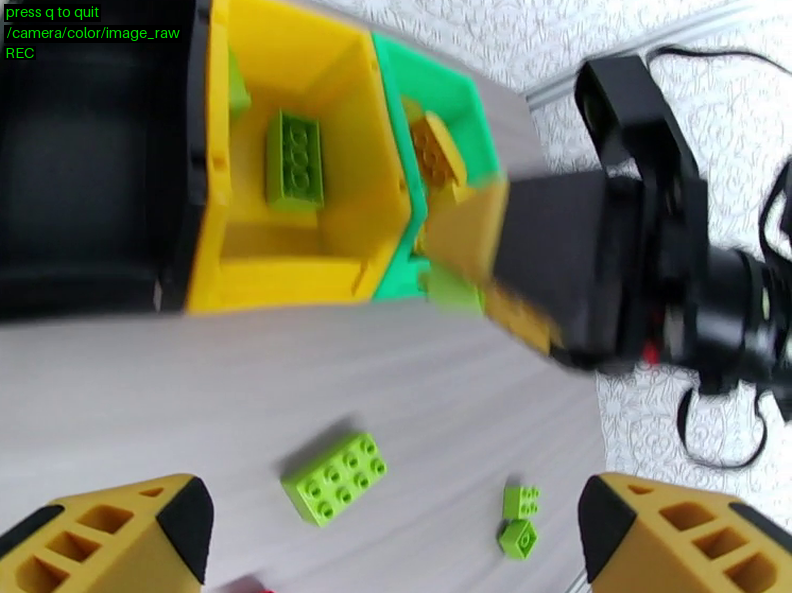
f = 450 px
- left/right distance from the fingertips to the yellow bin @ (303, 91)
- left by 0.058 meters
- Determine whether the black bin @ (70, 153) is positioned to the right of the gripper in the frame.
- no
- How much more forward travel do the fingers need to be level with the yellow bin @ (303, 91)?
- 0.281 meters
